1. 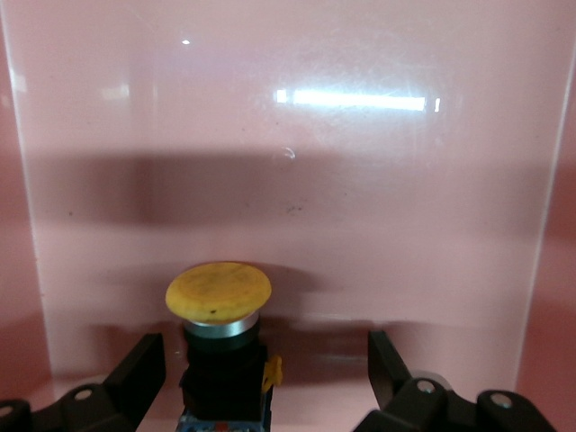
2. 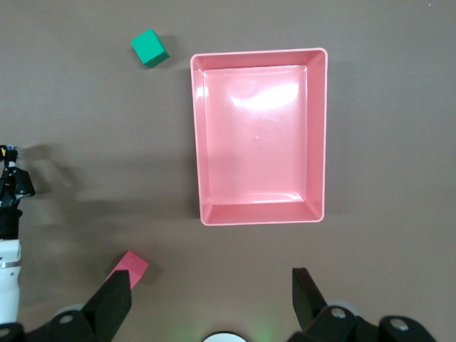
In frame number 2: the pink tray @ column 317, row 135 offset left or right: 7 inches right
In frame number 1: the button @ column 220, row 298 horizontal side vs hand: Left
